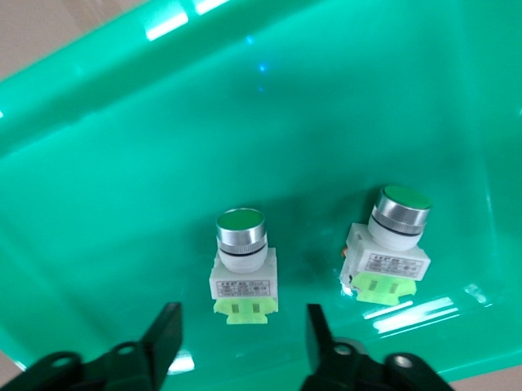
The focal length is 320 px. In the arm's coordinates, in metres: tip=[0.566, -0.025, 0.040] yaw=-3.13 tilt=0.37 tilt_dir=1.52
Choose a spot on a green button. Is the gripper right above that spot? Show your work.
Green button: pixel (409, 197)
Going straight down, the gripper lands at: (245, 297)
Error right in the picture ≈ 0.088 m
Error up in the picture ≈ 0.055 m
Picture right, in the arm's axes = (cos(yaw), sin(yaw)) = (cos(-3.13), sin(-3.13)) = (-1.000, -0.012)
Picture up, in the arm's axes = (-sin(yaw), cos(yaw)) = (0.012, -1.000)
Move = error right · picture right + error up · picture up = 0.088 · (-1.000, -0.012) + 0.055 · (0.012, -1.000) = (-0.087, -0.056) m
New position = tip + move = (0.566, -0.025) + (-0.087, -0.056) = (0.479, -0.081) m
Distance to move = √((-0.087)² + (-0.056)²) = 0.103 m
Lined up (within 0.02 m)? 0.103 ≥ 0.02, so no
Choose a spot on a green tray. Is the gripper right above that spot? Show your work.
Green tray: pixel (290, 107)
Going straight down, the gripper lands at: (245, 297)
Error right in the picture ≈ 0.025 m
Error up in the picture ≈ 0.099 m
Picture right, in the arm's axes = (cos(yaw), sin(yaw)) = (cos(-3.13), sin(-3.13)) = (-1.000, -0.012)
Picture up, in the arm's axes = (-sin(yaw), cos(yaw)) = (0.012, -1.000)
Move = error right · picture right + error up · picture up = 0.025 · (-1.000, -0.012) + 0.099 · (0.012, -1.000) = (-0.024, -0.099) m
New position = tip + move = (0.566, -0.025) + (-0.024, -0.099) = (0.542, -0.124) m
Distance to move = √((-0.024)² + (-0.099)²) = 0.102 m
Lined up (within 0.02 m)? 0.102 ≥ 0.02, so no
